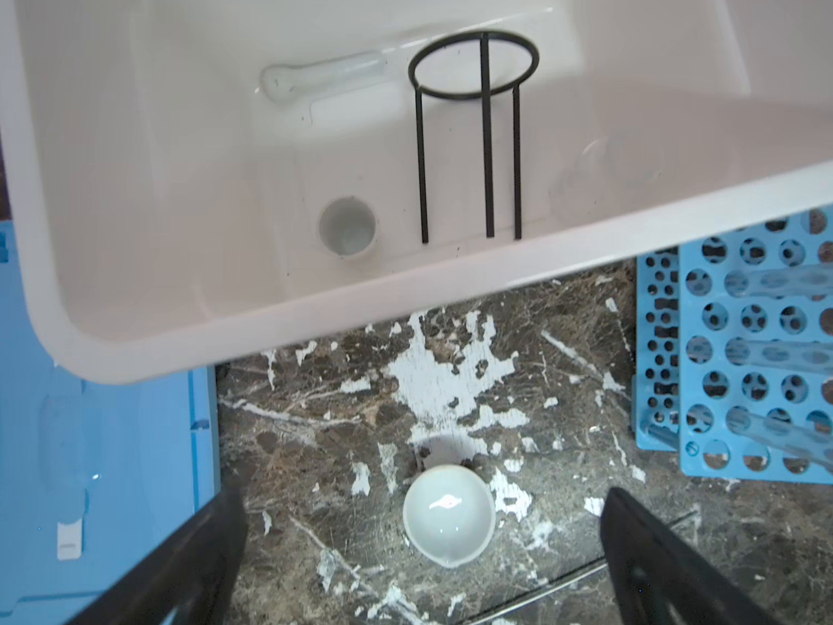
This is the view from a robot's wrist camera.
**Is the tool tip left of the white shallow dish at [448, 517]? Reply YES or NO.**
YES

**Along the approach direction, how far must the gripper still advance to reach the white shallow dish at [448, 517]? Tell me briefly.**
Looks like 11.2 centimetres.

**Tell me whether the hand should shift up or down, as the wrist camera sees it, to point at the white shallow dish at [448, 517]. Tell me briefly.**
Down in the wrist-cam view.

